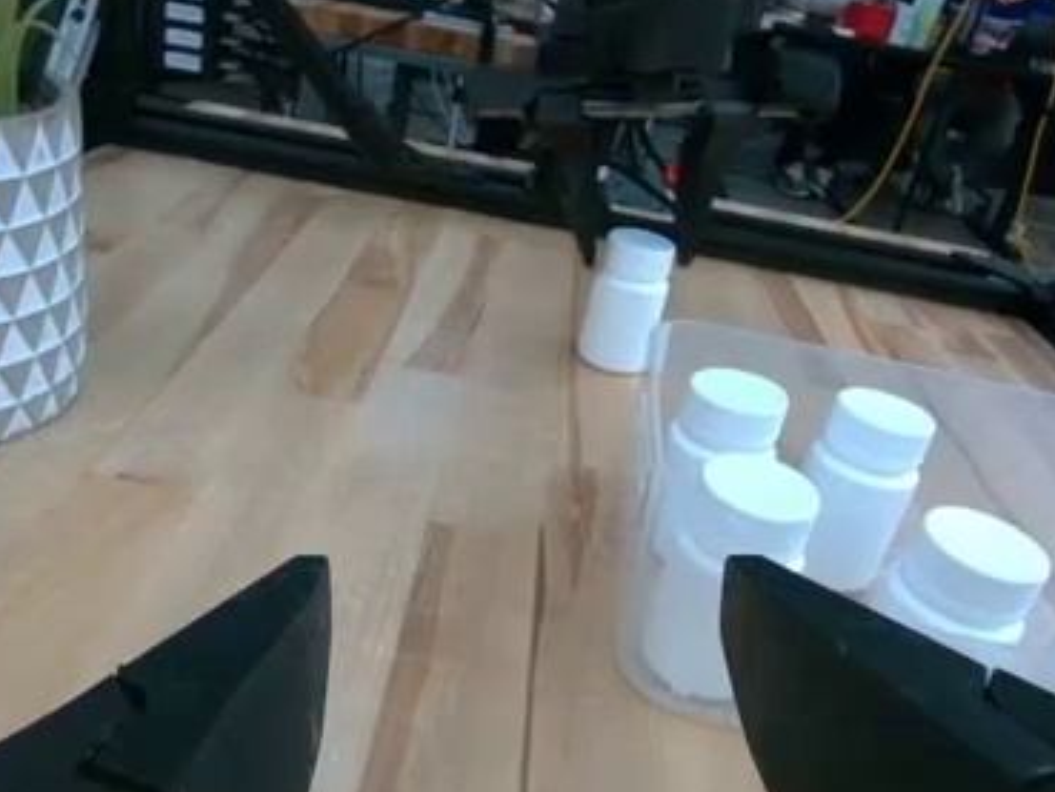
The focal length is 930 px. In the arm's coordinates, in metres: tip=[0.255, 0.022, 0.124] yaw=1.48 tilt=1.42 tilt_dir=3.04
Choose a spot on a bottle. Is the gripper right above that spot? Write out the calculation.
Bottle: pixel (870, 453)
Where the gripper would land: below the image
Error right in the image ≈ 0.140 m
Error up in the image ≈ 0.195 m
Image right, in the arm's axes = (cos(yaw), sin(yaw)) = (cos(1.48), sin(1.48)) = (0.091, 0.996)
Image up, in the arm's axes = (-sin(yaw), cos(yaw)) = (-0.996, 0.091)
Move = error right × image right + error up × image up = 0.140 × (0.091, 0.996) + 0.195 × (-0.996, 0.091) = (-0.181, 0.157) m
Goal = tip + move = (0.255, 0.022) + (-0.181, 0.157) = (0.074, 0.179) m
Distance to move = √((-0.181)² + 0.157²) = 0.240 m
Lined up (within 0.02 m)? 0.240 ≥ 0.02, so no
